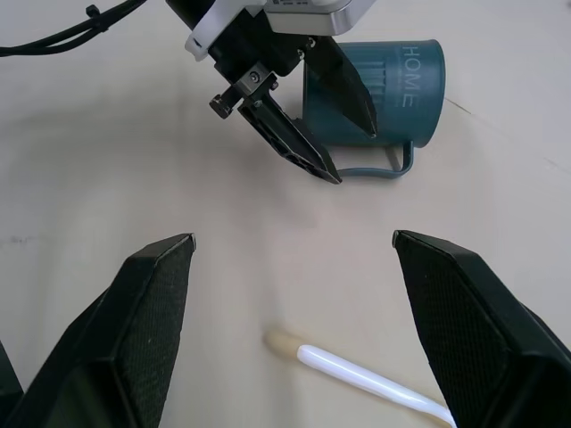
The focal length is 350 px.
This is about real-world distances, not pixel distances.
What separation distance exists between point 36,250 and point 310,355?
0.196m

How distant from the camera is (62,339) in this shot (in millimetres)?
60

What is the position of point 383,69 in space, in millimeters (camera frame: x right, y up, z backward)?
(67, 94, -230)

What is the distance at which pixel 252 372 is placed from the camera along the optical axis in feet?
0.679

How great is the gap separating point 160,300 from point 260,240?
0.573 feet

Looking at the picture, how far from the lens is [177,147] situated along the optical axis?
11.04 inches

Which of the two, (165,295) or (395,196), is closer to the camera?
(165,295)

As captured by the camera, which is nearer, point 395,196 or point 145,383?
point 145,383

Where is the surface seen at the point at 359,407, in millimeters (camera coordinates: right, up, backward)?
(44, -109, -197)

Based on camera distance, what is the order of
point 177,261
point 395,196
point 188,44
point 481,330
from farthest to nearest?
point 395,196 → point 188,44 → point 177,261 → point 481,330

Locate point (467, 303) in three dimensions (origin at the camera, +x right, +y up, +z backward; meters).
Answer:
(0.035, -0.017, -0.065)

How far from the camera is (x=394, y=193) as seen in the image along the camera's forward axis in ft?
0.876

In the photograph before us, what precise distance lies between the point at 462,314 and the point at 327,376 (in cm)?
15.8

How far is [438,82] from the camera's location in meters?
0.229

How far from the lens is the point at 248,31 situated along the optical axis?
18.3 centimetres

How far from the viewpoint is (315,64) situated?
21.2cm

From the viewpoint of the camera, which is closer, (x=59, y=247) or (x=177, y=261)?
(x=177, y=261)

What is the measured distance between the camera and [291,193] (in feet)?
0.860

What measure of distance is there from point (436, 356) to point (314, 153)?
0.518ft

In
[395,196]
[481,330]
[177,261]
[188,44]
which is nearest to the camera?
[481,330]

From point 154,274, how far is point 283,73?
0.161 m

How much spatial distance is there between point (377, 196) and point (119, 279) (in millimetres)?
223

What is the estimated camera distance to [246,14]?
17.8cm
